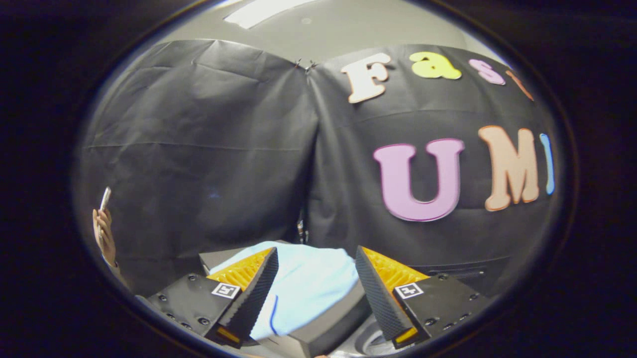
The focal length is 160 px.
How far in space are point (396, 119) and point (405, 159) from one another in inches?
7.03

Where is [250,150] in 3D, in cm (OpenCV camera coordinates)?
(-23.8, -13.0, 48.8)

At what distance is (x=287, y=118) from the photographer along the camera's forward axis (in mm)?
600

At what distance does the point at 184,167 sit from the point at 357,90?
2.427ft

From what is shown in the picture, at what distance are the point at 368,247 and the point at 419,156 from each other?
445 mm

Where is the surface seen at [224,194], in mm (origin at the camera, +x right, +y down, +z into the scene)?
(-293, 31, 427)

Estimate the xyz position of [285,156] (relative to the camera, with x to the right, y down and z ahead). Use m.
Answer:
(-0.134, -0.121, 0.580)

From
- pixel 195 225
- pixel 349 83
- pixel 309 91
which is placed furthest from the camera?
pixel 309 91

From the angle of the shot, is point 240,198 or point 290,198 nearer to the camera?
point 240,198

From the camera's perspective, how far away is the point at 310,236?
2.348ft

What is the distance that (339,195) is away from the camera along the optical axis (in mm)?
656

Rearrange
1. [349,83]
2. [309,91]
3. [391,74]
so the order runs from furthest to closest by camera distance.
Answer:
[309,91] > [349,83] > [391,74]

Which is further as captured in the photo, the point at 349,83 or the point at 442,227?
the point at 349,83

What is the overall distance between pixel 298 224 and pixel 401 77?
85.9cm

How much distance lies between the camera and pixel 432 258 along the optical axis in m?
0.435

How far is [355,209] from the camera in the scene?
631mm

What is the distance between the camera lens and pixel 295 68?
654 mm

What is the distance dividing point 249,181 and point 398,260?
24.88 inches

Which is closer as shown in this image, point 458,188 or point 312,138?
point 458,188

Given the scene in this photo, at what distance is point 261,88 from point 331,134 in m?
0.382

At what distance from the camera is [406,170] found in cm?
50.6

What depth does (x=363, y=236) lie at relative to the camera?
0.612 metres

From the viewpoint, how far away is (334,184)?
66.4cm
